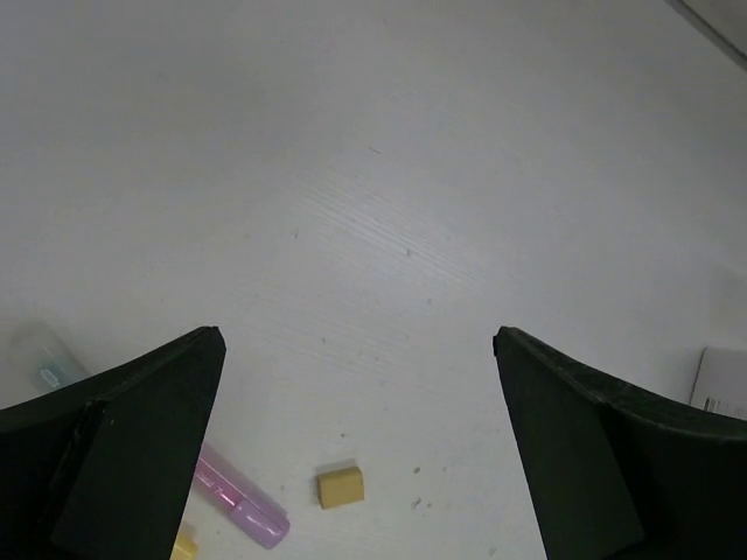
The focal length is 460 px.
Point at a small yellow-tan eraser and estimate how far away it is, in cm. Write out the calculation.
Location: (341, 487)
Edge pixels: (319, 492), (362, 483)
Apparent size = sqrt((362 - 319)^2 + (492 - 483)^2) = 44 px
Actual size ≈ 3.2 cm
Depth = focal length * actual size / apparent size = 460 * 3.2 / 44 = 33.5 cm
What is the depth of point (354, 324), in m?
0.344
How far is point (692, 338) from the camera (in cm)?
45.9
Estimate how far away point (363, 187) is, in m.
0.343
